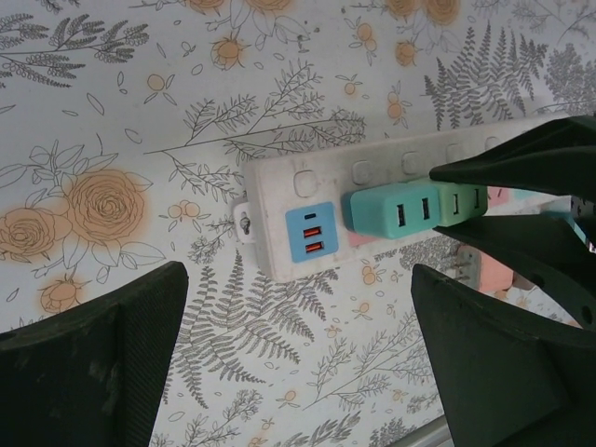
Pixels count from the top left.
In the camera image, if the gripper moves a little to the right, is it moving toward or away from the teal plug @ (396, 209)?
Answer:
toward
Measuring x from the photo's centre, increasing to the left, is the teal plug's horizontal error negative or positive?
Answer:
negative
